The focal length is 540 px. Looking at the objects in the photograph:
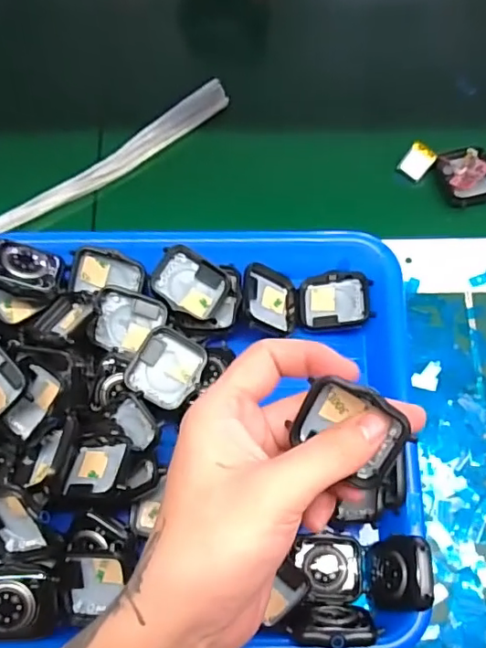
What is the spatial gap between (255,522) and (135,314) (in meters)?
0.188

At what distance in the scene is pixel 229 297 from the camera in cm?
35.0

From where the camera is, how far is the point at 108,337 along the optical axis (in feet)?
1.092

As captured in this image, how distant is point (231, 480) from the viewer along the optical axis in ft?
0.632

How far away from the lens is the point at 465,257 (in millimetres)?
384

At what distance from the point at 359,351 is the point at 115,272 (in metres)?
0.161

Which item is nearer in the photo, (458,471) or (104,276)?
(458,471)

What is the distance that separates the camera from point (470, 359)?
0.346 m

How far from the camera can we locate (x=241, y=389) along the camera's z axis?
0.226 metres

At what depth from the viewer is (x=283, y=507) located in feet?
0.603

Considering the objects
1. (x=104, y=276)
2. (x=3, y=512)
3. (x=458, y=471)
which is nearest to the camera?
(x=3, y=512)

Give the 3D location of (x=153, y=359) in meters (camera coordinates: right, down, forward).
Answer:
(-0.052, 0.025, 0.320)

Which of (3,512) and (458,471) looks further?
(458,471)

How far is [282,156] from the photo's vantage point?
53.0 centimetres

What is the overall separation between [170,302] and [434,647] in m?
0.249

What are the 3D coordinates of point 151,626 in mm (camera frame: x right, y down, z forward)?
(-33, 109, 175)

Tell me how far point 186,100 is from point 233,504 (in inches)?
13.32

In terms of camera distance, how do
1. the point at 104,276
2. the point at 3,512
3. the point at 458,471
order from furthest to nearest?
the point at 104,276 > the point at 458,471 > the point at 3,512

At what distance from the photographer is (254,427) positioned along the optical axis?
225 mm

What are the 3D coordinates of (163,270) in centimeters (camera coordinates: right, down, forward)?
(-4.8, -2.6, 34.4)

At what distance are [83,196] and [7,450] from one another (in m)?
0.197

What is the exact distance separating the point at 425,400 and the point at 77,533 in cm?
22.0
